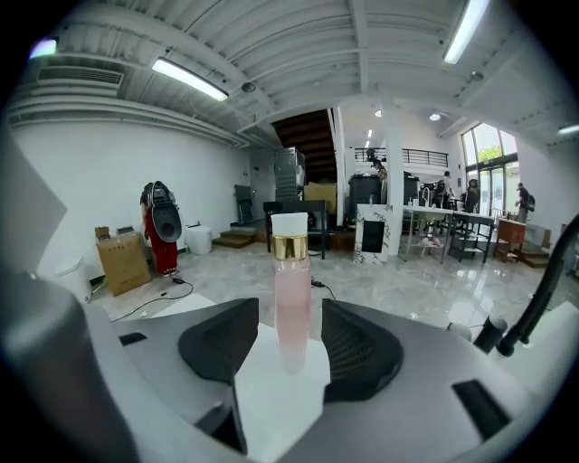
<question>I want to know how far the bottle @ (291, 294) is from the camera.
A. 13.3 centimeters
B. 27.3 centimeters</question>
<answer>A. 13.3 centimeters</answer>
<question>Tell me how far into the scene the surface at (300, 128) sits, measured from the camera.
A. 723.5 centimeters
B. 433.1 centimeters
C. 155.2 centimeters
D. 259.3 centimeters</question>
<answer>D. 259.3 centimeters</answer>
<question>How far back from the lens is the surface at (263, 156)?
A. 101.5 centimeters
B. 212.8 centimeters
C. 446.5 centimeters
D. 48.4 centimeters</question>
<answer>C. 446.5 centimeters</answer>
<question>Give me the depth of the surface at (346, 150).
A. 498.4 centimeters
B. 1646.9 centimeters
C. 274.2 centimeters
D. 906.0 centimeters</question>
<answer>C. 274.2 centimeters</answer>
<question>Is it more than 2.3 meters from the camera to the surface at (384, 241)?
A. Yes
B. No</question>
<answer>B. No</answer>
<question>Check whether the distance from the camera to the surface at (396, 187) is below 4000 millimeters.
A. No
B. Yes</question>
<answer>B. Yes</answer>
